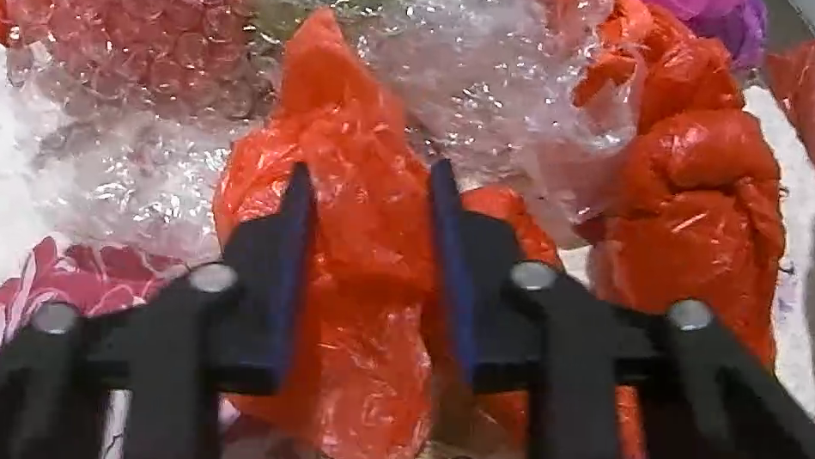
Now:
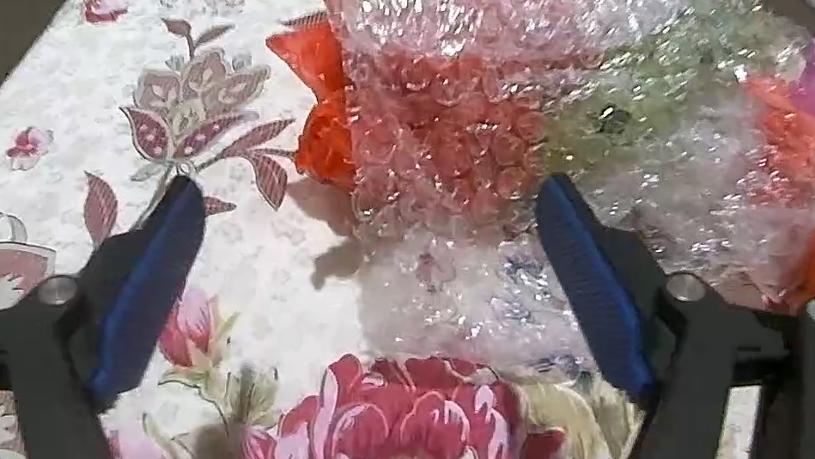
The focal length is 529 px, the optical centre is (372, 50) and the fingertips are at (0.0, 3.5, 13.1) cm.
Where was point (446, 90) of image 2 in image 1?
out of view
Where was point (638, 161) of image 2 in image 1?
[345, 30]
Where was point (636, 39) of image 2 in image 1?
out of view
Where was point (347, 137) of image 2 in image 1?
out of view
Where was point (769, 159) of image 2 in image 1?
[538, 41]
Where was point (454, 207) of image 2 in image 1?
[128, 75]
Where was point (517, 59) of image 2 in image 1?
out of view
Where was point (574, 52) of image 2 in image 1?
out of view
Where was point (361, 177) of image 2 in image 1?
[19, 38]
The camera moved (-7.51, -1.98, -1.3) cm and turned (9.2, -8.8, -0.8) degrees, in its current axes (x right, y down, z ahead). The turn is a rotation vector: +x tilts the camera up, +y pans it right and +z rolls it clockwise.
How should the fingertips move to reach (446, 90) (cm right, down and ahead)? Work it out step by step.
In image 1: out of view, so can't triangulate
Depth ≈ 16.3 cm
Right of the camera = (x - centre x) * depth / focal length = (446 - 372) * 16.3 / 529 = 2.3 cm
Down from the camera = (y - centre y) * depth / focal length = (90 - 50) * 16.3 / 529 = 1.2 cm
From the fingertips = (right, down, depth) - fingertips = (2.3, 1.2, 16.3) - (0.0, 3.5, 13.1) = (2.3, -2.3, 3.2) cm
Would the fingertips close on that exact spot? no
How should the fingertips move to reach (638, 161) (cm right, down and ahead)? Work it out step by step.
In image 1: (345, 30)
Lens distortion: too large to triangulate
Depth ≈ 16.1 cm
Right of the camera ≈ 9.1 cm
Down from the camera ≈ 3.8 cm
From the fingertips = (right, down, depth) - fingertips = (9.1, 3.8, 16.1) - (0.0, 3.5, 13.1) = (9.1, 0.3, 3.0) cm
Would the fingertips close on that exact spot? no
